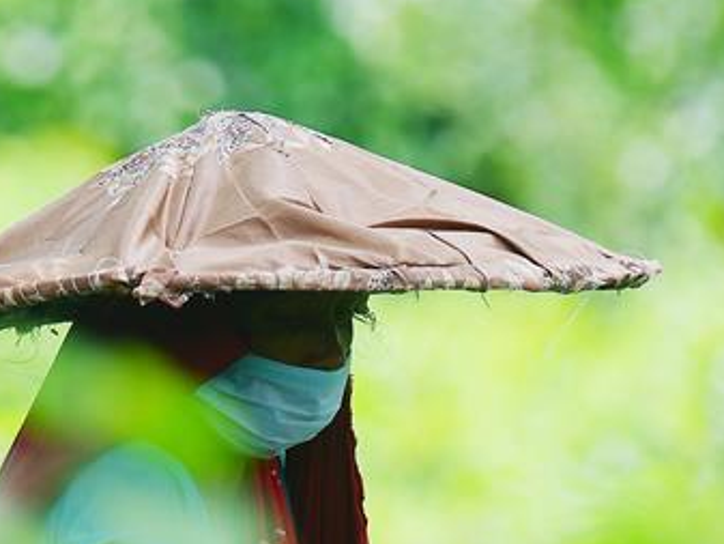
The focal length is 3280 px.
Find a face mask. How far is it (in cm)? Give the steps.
Position in the image: (273, 403)
Opposite edges: (203, 401), (340, 396)
Span in the image = √((340 - 203)² + (401 - 396)²) = 137 px
Physical span ≈ 11.5 cm
Distance = focal length × physical span / span in the image = 3280 × 11.5 / 137 = 275.3 cm
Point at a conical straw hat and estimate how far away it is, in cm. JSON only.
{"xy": [252, 233], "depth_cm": 252.3}
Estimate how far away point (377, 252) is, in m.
2.515
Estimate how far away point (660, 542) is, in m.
1.595
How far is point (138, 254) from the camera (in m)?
2.500
